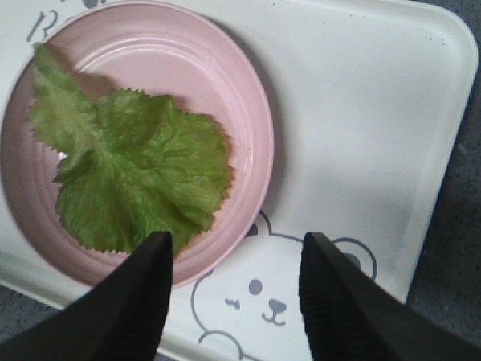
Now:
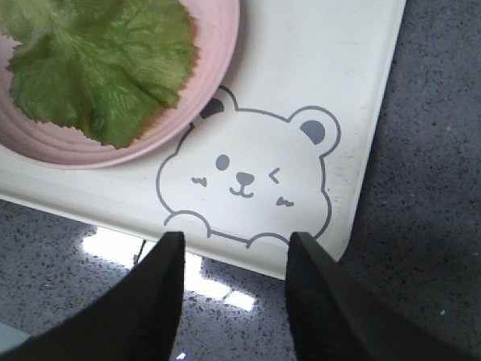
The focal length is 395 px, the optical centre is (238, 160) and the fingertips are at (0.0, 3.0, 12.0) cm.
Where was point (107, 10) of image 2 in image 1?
[144, 134]
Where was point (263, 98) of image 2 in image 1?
[298, 225]
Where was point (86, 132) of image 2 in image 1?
[126, 250]
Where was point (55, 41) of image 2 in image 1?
[96, 155]
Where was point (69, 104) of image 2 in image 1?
[110, 228]
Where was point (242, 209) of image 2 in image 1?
[274, 336]
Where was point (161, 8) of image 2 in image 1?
[196, 132]
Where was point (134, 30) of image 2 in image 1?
[170, 154]
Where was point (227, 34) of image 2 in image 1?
[263, 157]
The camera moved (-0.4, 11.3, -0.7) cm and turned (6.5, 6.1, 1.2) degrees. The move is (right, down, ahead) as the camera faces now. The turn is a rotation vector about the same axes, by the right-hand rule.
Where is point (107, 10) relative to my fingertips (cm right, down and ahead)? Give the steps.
Same point in image 1: (144, 134)
Lens distortion: small
With the camera's turn undone = (144, 134) rotated by (-6.5, -6.1, -1.2) degrees = (98, 181)
Disparity in y = 181 - 10 = 171 px
Pixels from centre = 181 - 160 = 21 px
Depth = (focal length * move down - pixels from centre * move ahead) / disparity = (395 * 11.3 - 21 * (-0.7)) / 171 = (4463.5 - (-14.7)) / 171 = 4478.2 / 171 = 26.2 cm
Right of the camera = (x - centre x) * depth / focal length = (107 - 238) * 26.2 / 395 = -8.7 cm
Down from the camera = (y - centre y) * depth / focal length = (10 - 160) * 26.2 / 395 = -9.9 cm
Offset = (right, down, depth) - fingertips = (-8.7, -9.9, 26.2) - (0.0, 3.0, 12.0) = (-8.7, -12.9, 14.2) cm
Would the fingertips close on that exact spot? no
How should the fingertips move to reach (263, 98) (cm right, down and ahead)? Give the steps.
Same point in image 1: (298, 225)
Lens distortion: small
With the camera's turn undone = (298, 225) rotated by (-6.5, -6.1, -1.2) degrees = (258, 270)
Disparity in y = 270 - 98 = 172 px
Pixels from centre = 270 - 160 = 110 px
Depth = (focal length * move down - pixels from centre * move ahead) / disparity = (395 * 11.3 - 110 * (-0.7)) / 172 = (4463.5 - (-77)) / 172 = 4540.5 / 172 = 26.4 cm
Right of the camera = (x - centre x) * depth / focal length = (263 - 238) * 26.4 / 395 = 1.7 cm
Down from the camera = (y - centre y) * depth / focal length = (98 - 160) * 26.4 / 395 = -4.1 cm
Offset = (right, down, depth) - fingertips = (1.7, -4.1, 26.4) - (0.0, 3.0, 12.0) = (1.7, -7.1, 14.4) cm
Would the fingertips close on that exact spot? no
